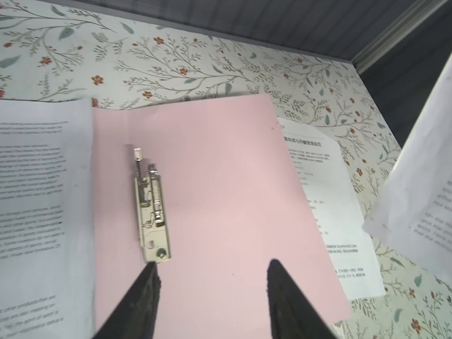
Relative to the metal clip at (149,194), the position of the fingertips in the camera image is lower.
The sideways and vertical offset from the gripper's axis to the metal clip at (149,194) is 77 mm to the left and 91 mm down.
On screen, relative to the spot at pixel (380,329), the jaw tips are higher.
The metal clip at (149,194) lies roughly 205 mm from the fingertips.
